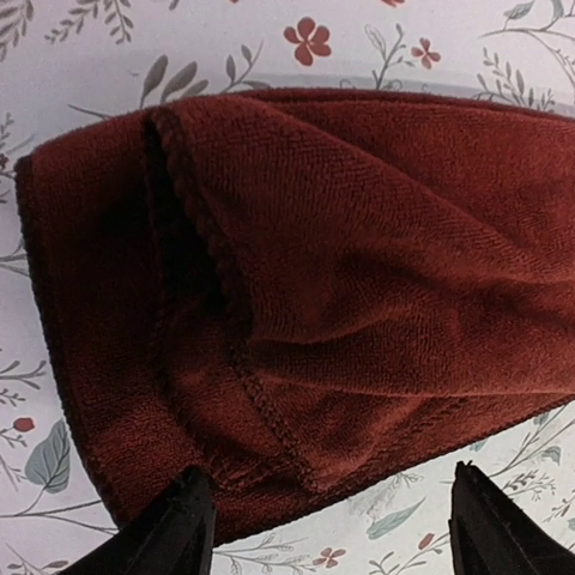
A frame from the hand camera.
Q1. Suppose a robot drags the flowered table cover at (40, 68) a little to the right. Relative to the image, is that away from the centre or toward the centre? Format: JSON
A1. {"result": "toward the centre"}

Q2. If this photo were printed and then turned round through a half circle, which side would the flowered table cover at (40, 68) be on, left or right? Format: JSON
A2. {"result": "right"}

